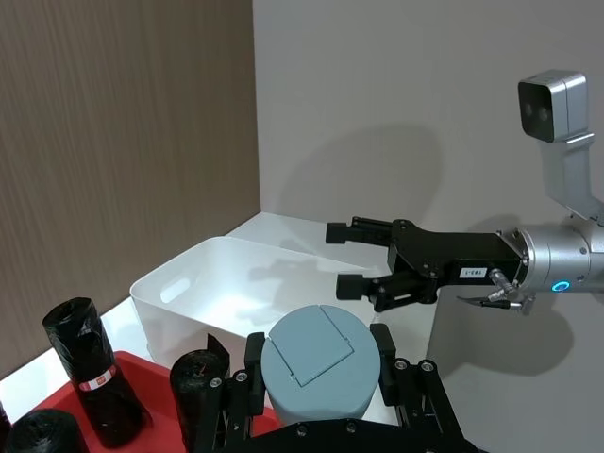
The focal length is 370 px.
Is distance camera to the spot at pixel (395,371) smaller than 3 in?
no

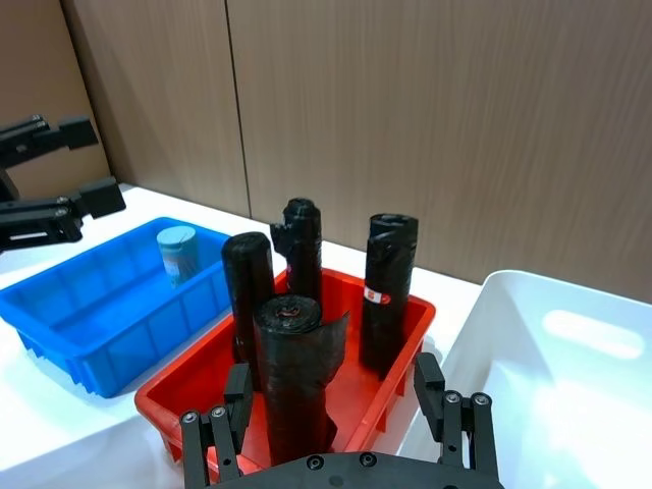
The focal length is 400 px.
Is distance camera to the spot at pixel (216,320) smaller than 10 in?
no

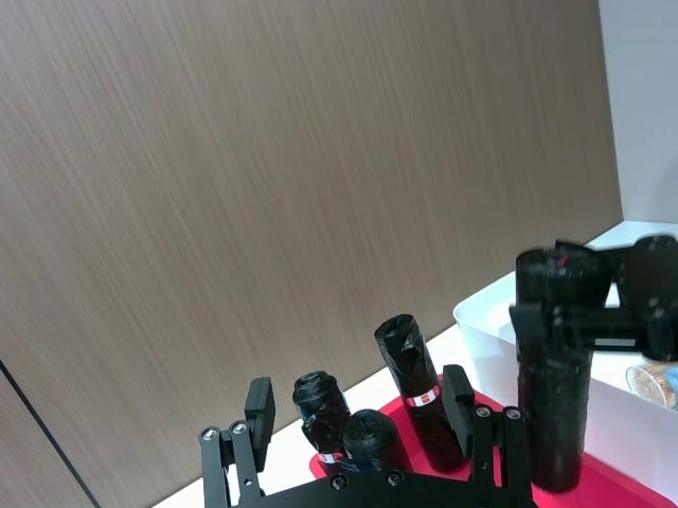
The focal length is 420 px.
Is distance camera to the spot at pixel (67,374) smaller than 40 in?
yes

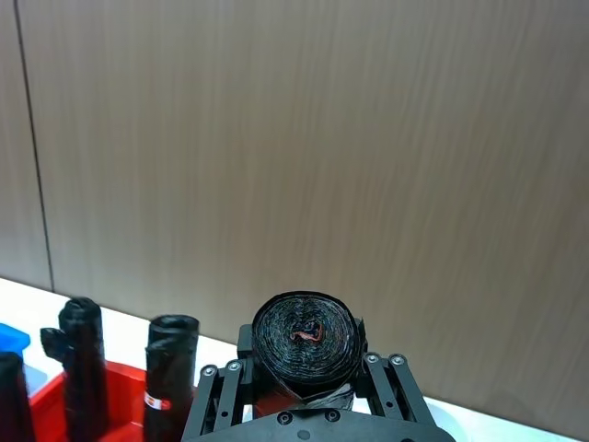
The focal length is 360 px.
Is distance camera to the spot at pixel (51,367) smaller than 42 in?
yes

